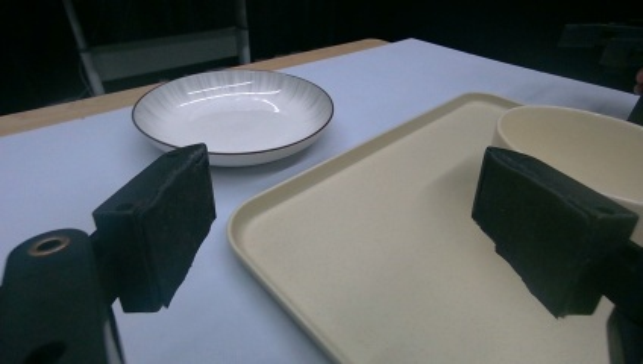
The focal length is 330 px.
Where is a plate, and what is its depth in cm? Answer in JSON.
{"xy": [235, 114], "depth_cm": 34.7}
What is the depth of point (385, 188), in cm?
26.4
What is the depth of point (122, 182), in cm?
25.4
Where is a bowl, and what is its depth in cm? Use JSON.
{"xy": [577, 144], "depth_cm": 25.3}
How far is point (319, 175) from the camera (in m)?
0.263
